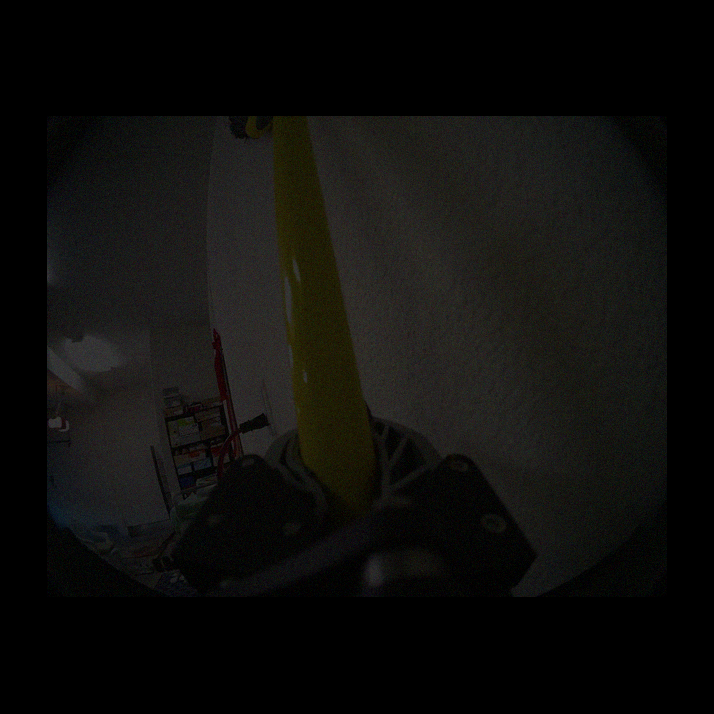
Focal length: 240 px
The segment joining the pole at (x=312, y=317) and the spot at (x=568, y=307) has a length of 0.09 m.
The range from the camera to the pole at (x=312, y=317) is 0.08 m.
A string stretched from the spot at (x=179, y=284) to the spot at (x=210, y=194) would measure 1.63 m.
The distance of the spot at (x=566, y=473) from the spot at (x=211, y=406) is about 3.39 m.
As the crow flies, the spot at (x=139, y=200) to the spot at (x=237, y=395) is 1.96 m.
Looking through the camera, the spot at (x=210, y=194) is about 1.45 m away.
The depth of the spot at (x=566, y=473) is 0.07 m.
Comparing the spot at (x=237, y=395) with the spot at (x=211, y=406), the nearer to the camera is the spot at (x=237, y=395).
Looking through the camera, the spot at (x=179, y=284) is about 2.62 m away.
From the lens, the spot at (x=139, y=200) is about 1.50 m away.
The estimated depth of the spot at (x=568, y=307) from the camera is 0.07 m.
